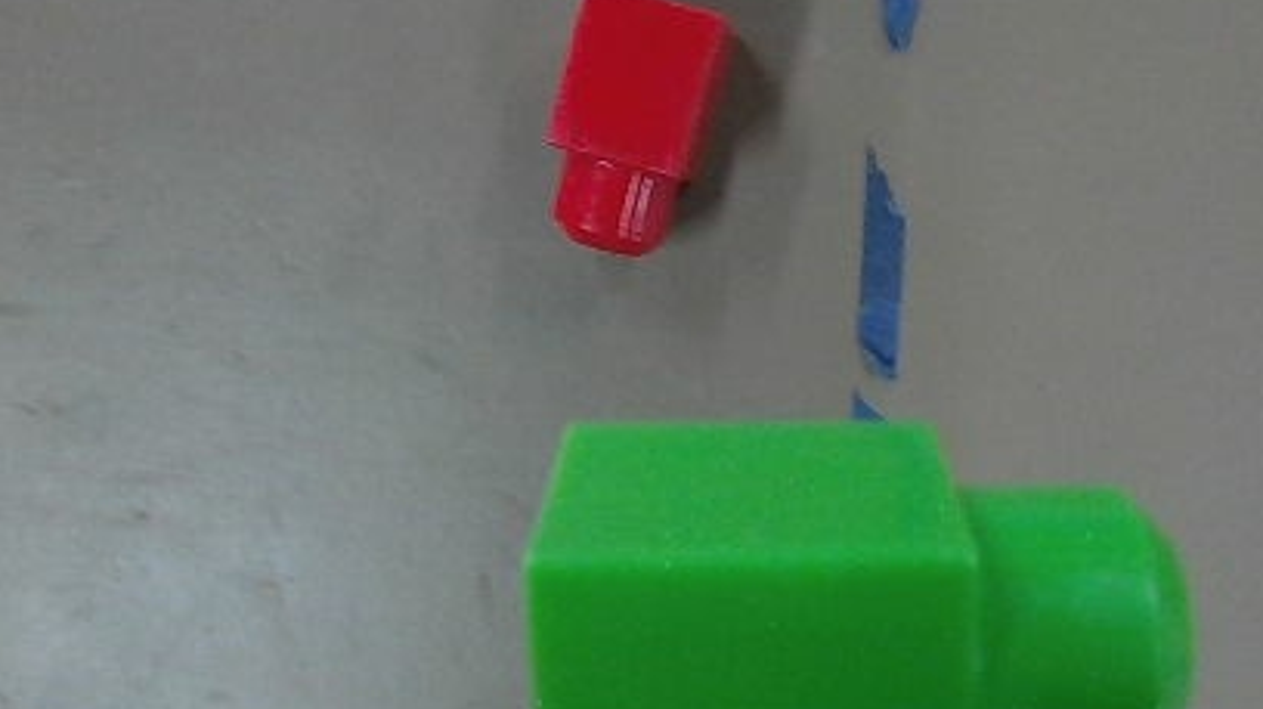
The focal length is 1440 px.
[request] To swap the red block at pixel (648, 54) and the green block at pixel (840, 695), which way should someone at the camera slide the red block at pixel (648, 54), left or right? Format: JSON
[reply] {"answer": "right"}
[request] Moving sideways, through which edge could the green block at pixel (840, 695) leave the frame only after the longer trip: left or right? Format: JSON
[reply] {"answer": "left"}
